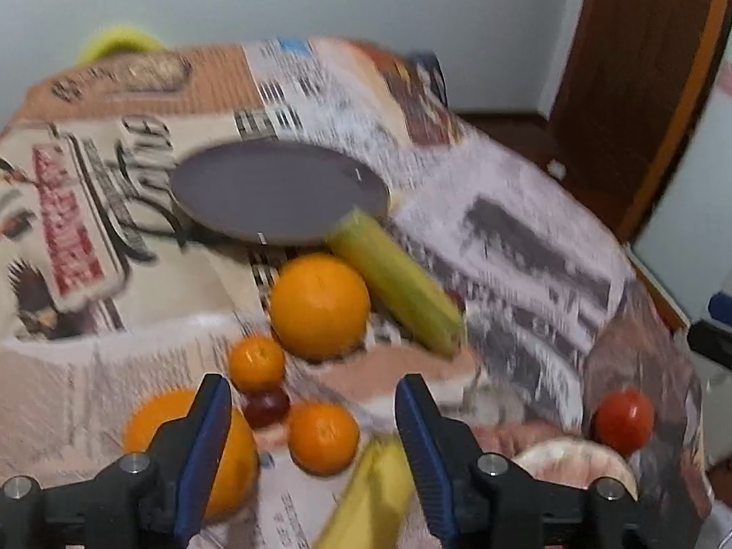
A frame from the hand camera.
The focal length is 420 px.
(1) If the large orange at (319, 299) is pushed straight away from the red tomato at (625, 414), which way does the large orange at (319, 299) slide in the image, left or right?
Solution: Left.
(2) Which direction, right or left, must x grow across the image so that the red tomato at (625, 414) gets a smaller x than the large orange at (319, 299)?
Solution: Left.
